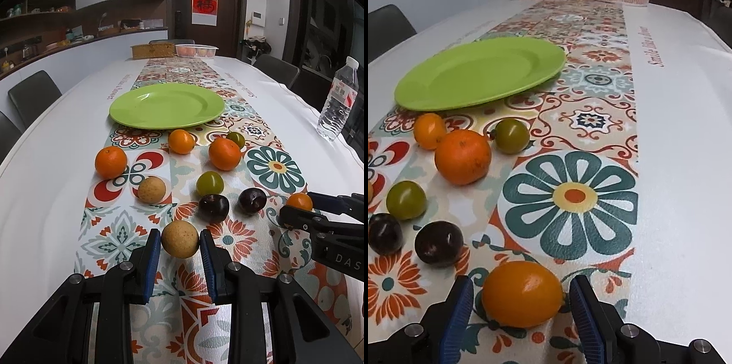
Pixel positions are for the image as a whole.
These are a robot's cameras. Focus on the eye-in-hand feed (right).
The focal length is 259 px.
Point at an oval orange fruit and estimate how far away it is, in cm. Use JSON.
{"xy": [522, 294], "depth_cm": 10.9}
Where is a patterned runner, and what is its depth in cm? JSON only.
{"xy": [576, 192], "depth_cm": 16.8}
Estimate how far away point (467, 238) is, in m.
0.158
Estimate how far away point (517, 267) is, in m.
0.116
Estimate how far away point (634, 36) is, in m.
0.371
